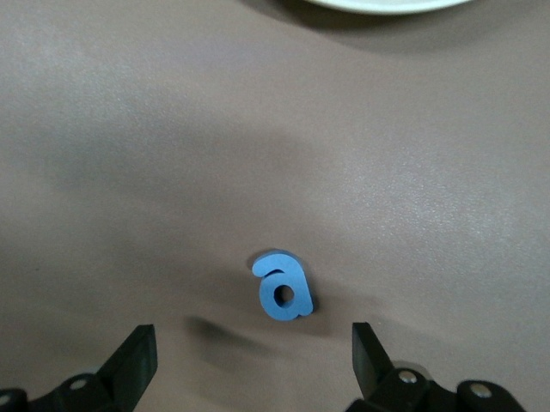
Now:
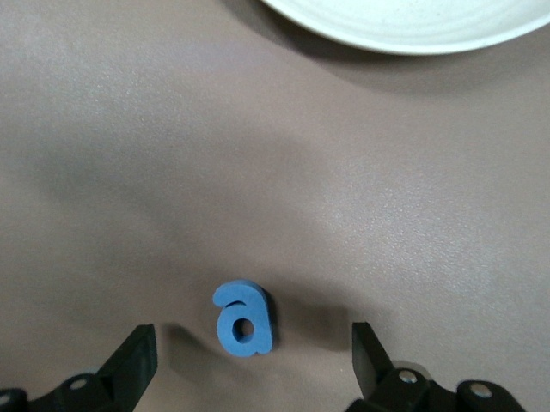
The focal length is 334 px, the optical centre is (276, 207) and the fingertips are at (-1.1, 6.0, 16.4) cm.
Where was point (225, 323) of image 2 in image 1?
[266, 291]
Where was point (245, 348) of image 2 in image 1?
[287, 312]
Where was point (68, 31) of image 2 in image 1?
[83, 37]
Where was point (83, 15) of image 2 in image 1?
[95, 20]
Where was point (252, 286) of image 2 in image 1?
[288, 254]
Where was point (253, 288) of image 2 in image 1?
[290, 256]
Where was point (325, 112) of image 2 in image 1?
[336, 81]
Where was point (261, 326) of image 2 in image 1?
[300, 290]
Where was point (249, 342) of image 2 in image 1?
[291, 307]
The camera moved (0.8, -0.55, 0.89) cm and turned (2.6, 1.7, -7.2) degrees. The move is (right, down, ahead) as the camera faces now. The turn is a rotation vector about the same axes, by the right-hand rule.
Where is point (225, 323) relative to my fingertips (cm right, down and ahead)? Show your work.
Match in image 1: (266, 291)
Lens distortion: small
Corrected for the turn = (266, 291) rotated by (-2.6, -1.7, 7.2) degrees = (244, 305)
Parallax in x = 244 - 225 = 19 px
Pixels from centre = 244 - 276 = -32 px
Depth = (focal length × move right - pixels from centre × move ahead) / parallax = (334 × 0.8 - (-32) × 0.89) / 19 = (267.2 - (-28.48)) / 19 = 295.68 / 19 = 15.6 cm
Right of the camera = (x - centre x) × depth / focal length = (225 - 276) × 15.6 / 334 = -2.4 cm
Down from the camera = (y - centre y) × depth / focal length = (323 - 207) × 15.6 / 334 = 5.4 cm
From the fingertips = (right, down, depth) - fingertips = (-2.4, 5.4, 15.6) - (-1.1, 6.0, 16.4) = (-1.3, -0.6, -0.8) cm
Between the fingers? yes
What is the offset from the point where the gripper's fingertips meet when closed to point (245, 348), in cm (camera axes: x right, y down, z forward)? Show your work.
Match in image 1: (287, 312)
Lens distortion: small
Corrected for the turn = (287, 312) rotated by (-2.6, -1.7, 7.2) degrees = (263, 329)
Parallax in y = 329 - 348 = -19 px
Pixels from centre = 329 - 207 = 122 px
Depth = (focal length × move down - pixels from centre × move ahead) / parallax = (334 × (-0.55) - 122 × 0.89) / (-19) = (-183.7 - 108.58) / (-19) = -292.28 / (-19) = 15.4 cm
Right of the camera = (x - centre x) × depth / focal length = (245 - 276) × 15.4 / 334 = -1.4 cm
Down from the camera = (y - centre y) × depth / focal length = (348 - 207) × 15.4 / 334 = 6.5 cm
From the fingertips = (right, down, depth) - fingertips = (-1.4, 6.5, 15.4) - (-1.1, 6.0, 16.4) = (-0.3, 0.5, -1.0) cm
Between the fingers? yes
